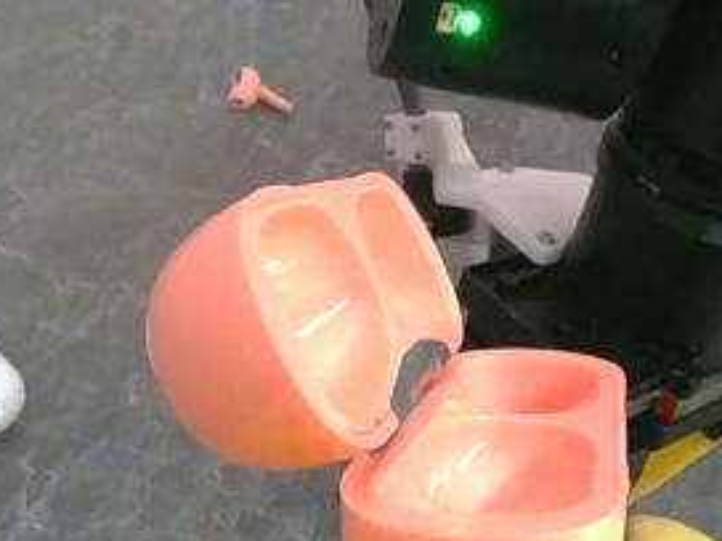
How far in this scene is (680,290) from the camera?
269 mm

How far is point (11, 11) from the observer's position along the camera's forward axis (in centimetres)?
55.7

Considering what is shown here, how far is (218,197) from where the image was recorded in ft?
1.527

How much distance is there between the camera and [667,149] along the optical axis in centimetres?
25.8

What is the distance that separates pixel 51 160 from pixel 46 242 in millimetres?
57

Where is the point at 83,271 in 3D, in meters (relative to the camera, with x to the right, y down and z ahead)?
(-0.106, 0.000, 0.414)

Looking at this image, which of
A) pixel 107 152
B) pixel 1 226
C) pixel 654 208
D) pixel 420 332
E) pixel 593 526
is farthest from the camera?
pixel 107 152

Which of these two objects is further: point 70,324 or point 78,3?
point 78,3

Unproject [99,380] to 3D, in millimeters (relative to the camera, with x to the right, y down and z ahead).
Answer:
(-89, 38, 373)

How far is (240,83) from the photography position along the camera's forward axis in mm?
522

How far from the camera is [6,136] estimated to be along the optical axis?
47.2 centimetres

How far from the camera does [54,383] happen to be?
1.210 ft

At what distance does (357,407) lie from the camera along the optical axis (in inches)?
3.20

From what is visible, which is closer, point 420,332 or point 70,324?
point 420,332

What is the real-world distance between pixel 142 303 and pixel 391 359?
324mm

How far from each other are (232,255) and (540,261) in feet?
0.776

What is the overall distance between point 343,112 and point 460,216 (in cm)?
21.7
